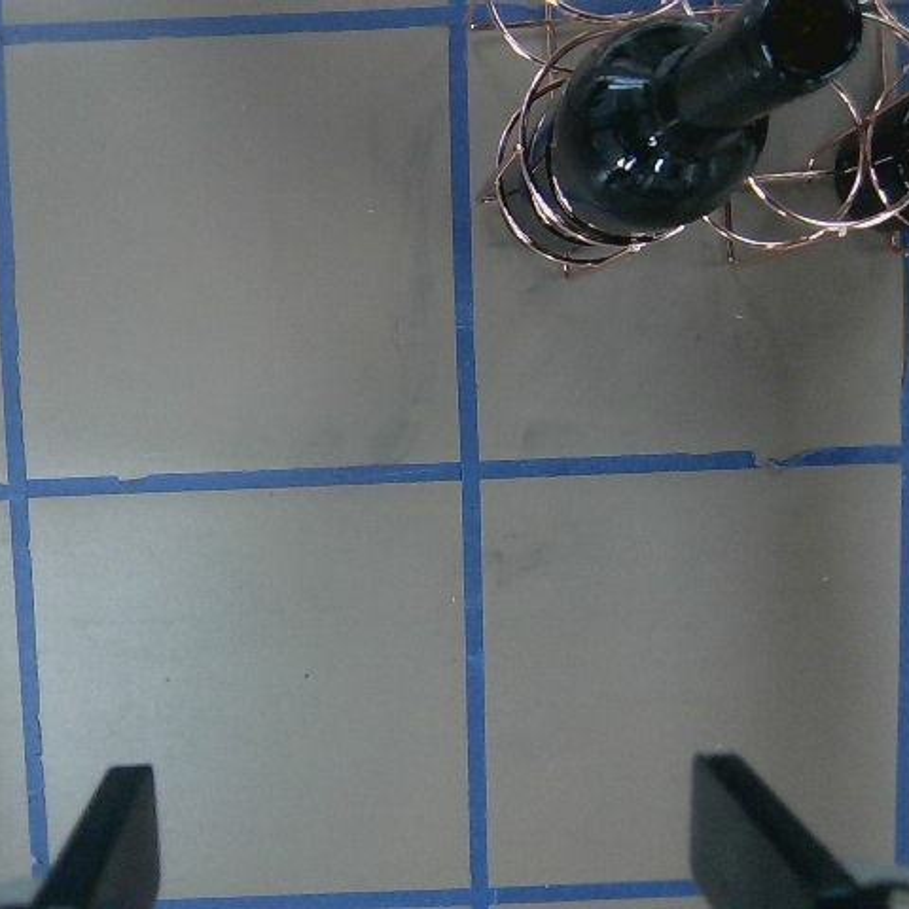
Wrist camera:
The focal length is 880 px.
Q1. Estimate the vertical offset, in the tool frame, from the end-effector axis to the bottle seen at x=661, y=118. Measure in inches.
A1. 6.1 up

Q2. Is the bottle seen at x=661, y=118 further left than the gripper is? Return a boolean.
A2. false

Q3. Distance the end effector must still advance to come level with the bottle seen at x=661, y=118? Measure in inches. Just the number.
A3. 5.2

